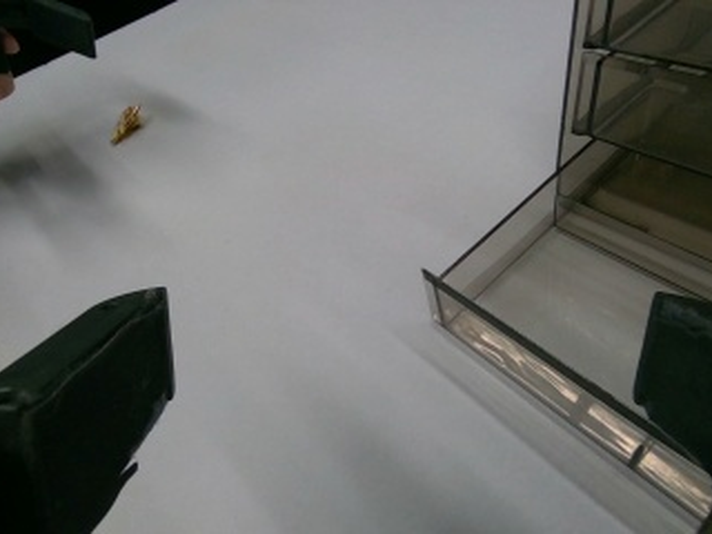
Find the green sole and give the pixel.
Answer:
I don't see any green sole in this image.
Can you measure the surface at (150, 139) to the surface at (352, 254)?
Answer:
It's about 20.0 cm.
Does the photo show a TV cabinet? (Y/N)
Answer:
N
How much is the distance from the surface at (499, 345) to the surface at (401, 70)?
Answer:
Looks like 21.3 cm.
